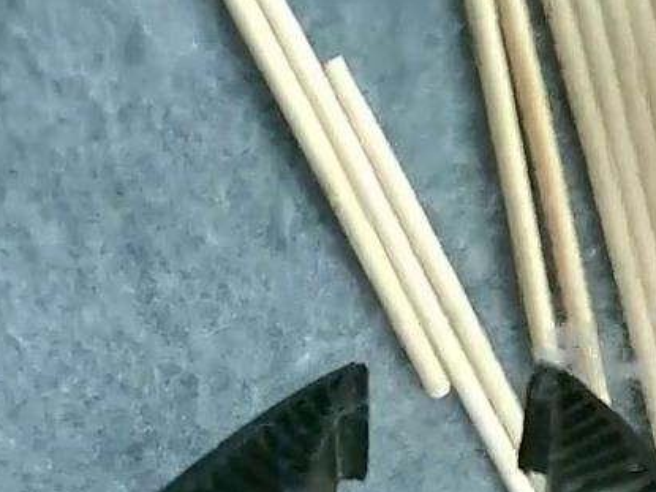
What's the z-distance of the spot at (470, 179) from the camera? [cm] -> 15.9 centimeters
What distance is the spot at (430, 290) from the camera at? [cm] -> 15.9 centimeters
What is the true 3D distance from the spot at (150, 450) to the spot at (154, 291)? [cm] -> 3.5 centimeters
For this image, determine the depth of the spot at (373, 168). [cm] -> 15.5 centimeters
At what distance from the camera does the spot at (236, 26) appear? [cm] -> 15.1 centimeters
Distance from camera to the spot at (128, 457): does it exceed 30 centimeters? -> nope
